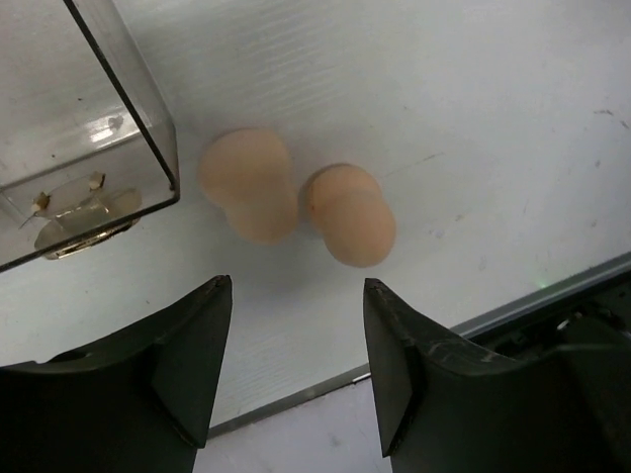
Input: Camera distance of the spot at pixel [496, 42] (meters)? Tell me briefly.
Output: Along the camera's viewing axis, the spot at pixel [496, 42] is 0.190m out.
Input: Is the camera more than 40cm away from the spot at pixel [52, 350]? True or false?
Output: false
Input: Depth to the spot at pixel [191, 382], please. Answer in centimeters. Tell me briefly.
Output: From the lens, the spot at pixel [191, 382] is about 10.2cm away.
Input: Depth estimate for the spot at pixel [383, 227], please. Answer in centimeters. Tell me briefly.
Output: The spot at pixel [383, 227] lies at roughly 16.9cm from the camera.
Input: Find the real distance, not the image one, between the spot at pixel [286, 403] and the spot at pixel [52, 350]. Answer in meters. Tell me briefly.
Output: The straight-line distance between the spot at pixel [286, 403] and the spot at pixel [52, 350] is 0.165m.
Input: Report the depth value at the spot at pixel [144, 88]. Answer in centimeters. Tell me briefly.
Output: Seen from the camera, the spot at pixel [144, 88] lies at a depth of 15.5cm.
